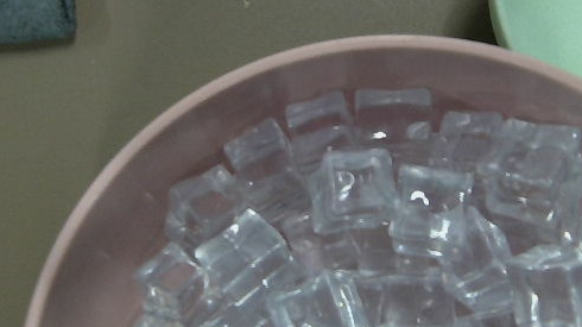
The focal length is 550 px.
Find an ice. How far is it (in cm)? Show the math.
Position in the image: (434, 194)
Edge pixels: (423, 254), (436, 169)
Apparent size = √((436 - 423)² + (254 - 169)²) = 86 px
Real size ≈ 2.8 cm
Distance from the camera = focal length · real size / apparent size = 550 · 2.8 / 86 = 17.9 cm
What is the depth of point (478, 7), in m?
0.238
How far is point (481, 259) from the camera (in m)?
0.171
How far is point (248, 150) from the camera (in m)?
0.180
